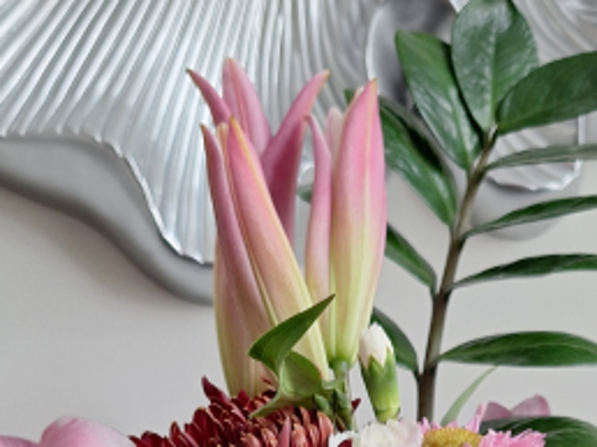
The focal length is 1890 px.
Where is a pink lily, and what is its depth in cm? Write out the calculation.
Pixel: (348, 223)
Endpoints: (338, 364), (362, 89)
Span in pixels = √((362 - 338)² + (364 - 89)²) = 276 px
True span ≈ 11.7 cm
Distance from the camera = focal length · true span / span in pixels = 1890 · 11.7 / 276 = 80.1 cm
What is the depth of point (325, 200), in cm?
79.5
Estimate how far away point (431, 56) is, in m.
0.934
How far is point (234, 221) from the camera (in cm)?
77.5
